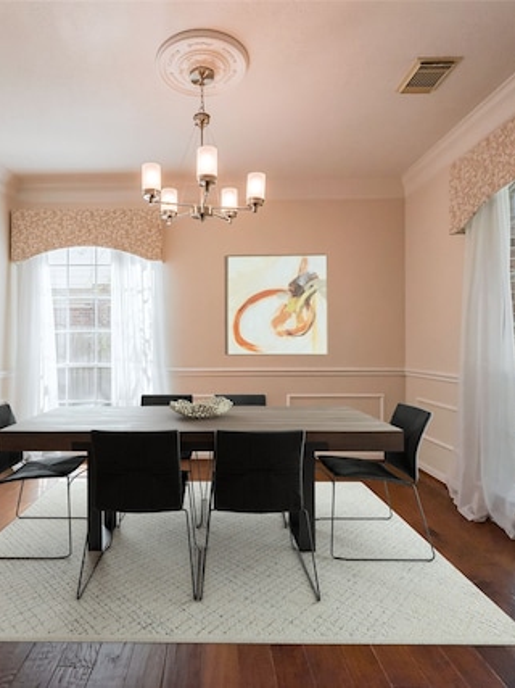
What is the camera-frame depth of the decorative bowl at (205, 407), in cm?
281.9
